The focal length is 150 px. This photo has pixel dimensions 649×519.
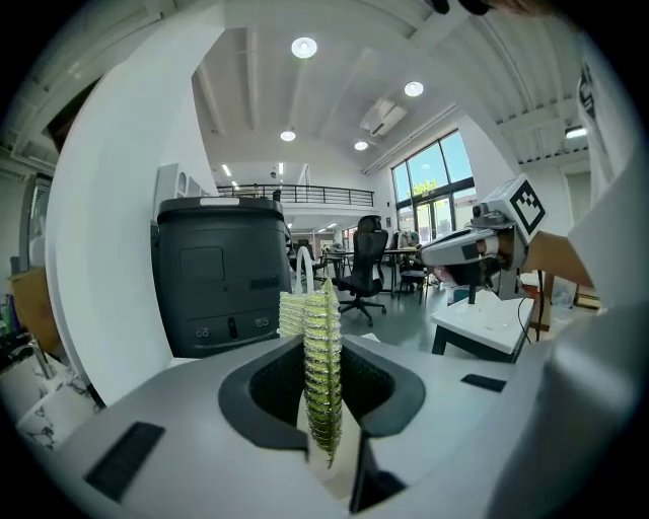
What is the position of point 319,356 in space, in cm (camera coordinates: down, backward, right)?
(6.3, -9.0, -0.1)

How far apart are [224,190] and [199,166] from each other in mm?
3540

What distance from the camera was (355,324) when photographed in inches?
60.44

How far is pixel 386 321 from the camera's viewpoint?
153.2 cm

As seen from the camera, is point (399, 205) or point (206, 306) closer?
point (206, 306)

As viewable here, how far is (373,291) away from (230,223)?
54.67 inches

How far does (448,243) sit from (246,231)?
56.7cm

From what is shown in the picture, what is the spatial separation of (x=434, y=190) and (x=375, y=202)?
268.7 centimetres

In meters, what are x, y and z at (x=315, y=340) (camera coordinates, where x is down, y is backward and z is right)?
(0.053, -0.093, -0.004)

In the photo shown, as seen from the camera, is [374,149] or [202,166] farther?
[374,149]

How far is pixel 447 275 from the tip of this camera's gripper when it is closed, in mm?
228

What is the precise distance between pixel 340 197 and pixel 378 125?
2979 mm

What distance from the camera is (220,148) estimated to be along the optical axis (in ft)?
12.98

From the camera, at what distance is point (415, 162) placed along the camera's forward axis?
453.7cm

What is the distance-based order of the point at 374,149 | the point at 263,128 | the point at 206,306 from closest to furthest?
the point at 206,306 < the point at 263,128 < the point at 374,149

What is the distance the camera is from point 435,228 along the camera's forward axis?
4.32 metres

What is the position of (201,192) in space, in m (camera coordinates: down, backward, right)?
(-0.949, -1.712, -1.679)

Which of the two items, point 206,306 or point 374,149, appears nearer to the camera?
point 206,306

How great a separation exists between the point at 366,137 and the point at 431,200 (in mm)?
3246

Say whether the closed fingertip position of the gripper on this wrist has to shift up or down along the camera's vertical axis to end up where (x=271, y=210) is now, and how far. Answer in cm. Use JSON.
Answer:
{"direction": "up", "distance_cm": 23.4}

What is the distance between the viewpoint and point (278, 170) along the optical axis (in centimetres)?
505.5

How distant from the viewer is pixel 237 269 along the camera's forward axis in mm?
503

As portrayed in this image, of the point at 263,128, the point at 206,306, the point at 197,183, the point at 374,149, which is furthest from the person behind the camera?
the point at 374,149

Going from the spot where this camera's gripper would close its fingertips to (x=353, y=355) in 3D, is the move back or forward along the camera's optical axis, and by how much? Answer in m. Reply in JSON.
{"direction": "back", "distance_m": 0.028}

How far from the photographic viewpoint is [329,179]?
559.0cm

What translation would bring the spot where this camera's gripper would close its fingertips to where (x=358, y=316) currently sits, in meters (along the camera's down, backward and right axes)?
(0.620, -1.596, 0.428)

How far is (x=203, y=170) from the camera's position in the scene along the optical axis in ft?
6.15
